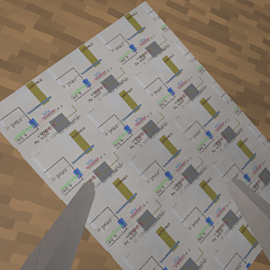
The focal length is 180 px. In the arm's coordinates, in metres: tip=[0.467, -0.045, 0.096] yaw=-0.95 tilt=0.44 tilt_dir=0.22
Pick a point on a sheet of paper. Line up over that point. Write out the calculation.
Sheet of paper: pixel (149, 153)
Where the gripper would land: (145, 174)
Gap right in the picture ≈ 0.004 m
Gap up in the picture ≈ 0.022 m
Picture right, in the arm's axes = (cos(yaw), sin(yaw)) = (cos(-0.95), sin(-0.95)) = (0.582, -0.813)
Picture up, in the arm's axes = (-sin(yaw), cos(yaw)) = (0.813, 0.582)
Move = gap right * picture right + gap up * picture up = 0.004 * (0.582, -0.813) + 0.022 * (0.813, 0.582) = (0.020, 0.010) m
Target = tip + move = (0.467, -0.045) + (0.020, 0.010) = (0.487, -0.035) m
Length of the move = sqrt(0.020^2 + 0.010^2) = 0.022 m
Already lined up (within 0.02 m)? 0.022 >= 0.02, so no
